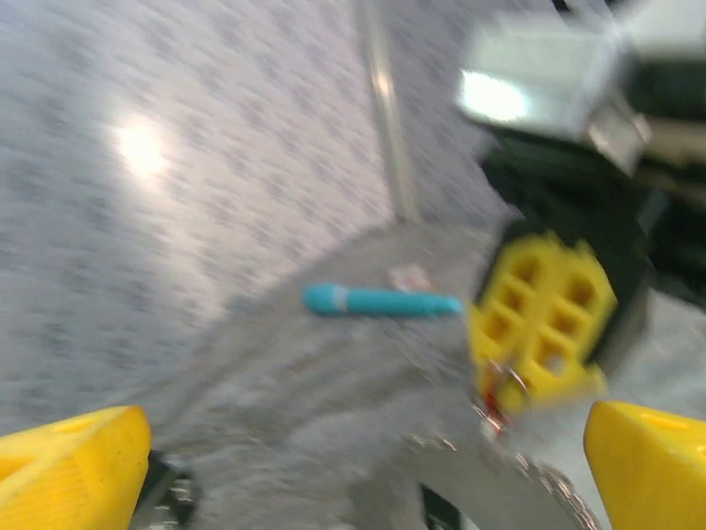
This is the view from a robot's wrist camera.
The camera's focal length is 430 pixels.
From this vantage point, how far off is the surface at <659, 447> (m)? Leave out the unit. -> 0.071
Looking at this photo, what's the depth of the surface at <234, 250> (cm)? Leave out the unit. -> 74.1
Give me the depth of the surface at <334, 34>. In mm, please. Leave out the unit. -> 835
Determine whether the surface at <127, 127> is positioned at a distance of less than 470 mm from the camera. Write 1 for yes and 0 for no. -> 0
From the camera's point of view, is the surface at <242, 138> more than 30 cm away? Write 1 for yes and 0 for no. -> 1
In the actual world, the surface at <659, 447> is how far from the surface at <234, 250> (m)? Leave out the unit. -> 0.722
